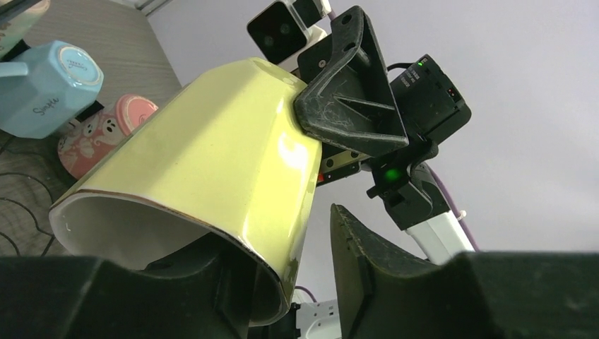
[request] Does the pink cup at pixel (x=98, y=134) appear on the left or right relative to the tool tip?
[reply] left
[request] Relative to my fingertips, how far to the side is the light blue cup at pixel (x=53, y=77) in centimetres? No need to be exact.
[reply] left 25 cm
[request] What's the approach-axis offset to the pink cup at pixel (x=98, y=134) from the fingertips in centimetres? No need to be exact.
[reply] 19 cm
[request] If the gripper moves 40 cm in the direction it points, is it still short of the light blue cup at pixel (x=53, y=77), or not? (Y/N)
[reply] N
